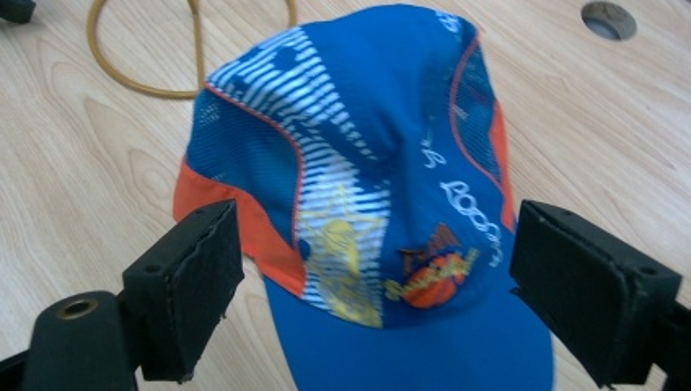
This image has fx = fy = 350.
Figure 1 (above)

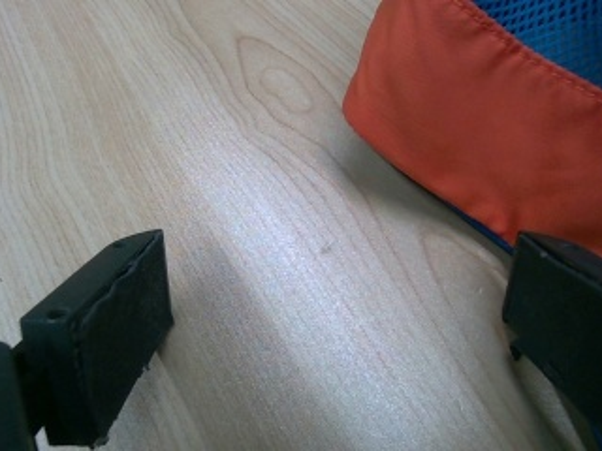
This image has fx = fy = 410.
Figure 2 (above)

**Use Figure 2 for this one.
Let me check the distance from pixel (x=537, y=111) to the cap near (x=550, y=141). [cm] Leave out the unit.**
0.7

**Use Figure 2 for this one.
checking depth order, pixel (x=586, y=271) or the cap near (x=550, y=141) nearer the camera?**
pixel (x=586, y=271)

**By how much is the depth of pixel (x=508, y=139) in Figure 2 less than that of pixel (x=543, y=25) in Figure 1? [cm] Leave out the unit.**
21.2

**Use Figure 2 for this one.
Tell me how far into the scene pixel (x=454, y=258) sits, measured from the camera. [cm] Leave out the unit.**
10.8

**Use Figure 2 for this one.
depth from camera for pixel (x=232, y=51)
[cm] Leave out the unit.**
14.7

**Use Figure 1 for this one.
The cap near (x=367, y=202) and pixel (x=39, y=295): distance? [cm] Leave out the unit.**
19.4

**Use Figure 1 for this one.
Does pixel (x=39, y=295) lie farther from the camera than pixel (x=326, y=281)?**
Yep

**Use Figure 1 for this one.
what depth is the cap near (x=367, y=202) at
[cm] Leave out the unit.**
14.5

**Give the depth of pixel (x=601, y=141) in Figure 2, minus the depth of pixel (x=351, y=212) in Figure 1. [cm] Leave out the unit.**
-6.3

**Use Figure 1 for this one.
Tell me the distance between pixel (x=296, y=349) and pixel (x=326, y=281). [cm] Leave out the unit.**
5.2

